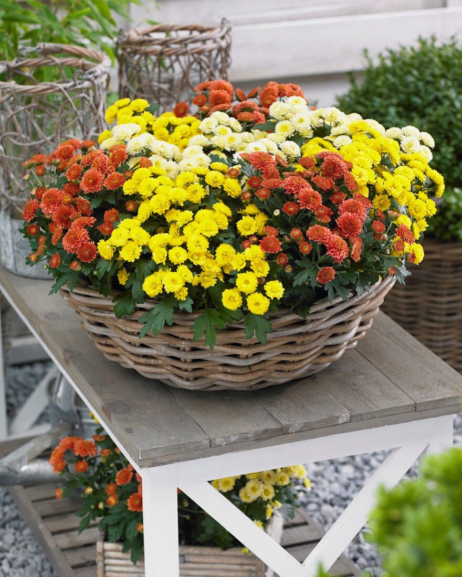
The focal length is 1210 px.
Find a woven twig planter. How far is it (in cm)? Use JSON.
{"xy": [231, 344], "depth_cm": 149.7}
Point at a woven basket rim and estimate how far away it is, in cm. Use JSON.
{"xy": [279, 313], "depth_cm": 147.1}
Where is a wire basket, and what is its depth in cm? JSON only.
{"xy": [171, 60], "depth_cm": 230.9}
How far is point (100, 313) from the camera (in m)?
1.54
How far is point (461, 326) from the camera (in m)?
2.54
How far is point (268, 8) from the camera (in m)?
2.85
